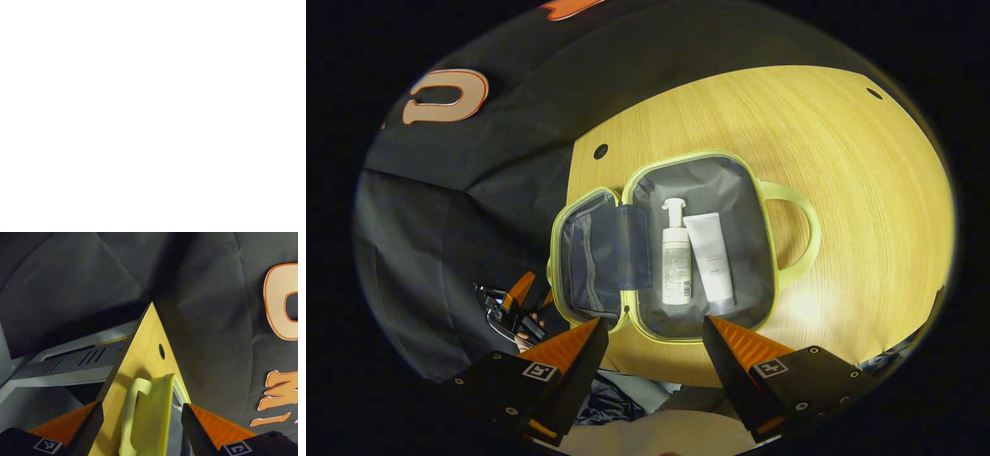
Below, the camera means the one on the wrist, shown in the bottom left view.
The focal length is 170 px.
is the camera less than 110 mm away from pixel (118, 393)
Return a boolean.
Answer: False
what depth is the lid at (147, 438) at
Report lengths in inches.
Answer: 6.6 in.
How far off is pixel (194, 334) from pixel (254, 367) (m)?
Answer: Around 0.329 m, point to point.
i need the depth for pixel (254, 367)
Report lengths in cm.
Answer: 61.0 cm.
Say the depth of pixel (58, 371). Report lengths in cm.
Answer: About 42.6 cm from the camera.
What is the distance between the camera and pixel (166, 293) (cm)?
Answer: It's 56.9 cm away.
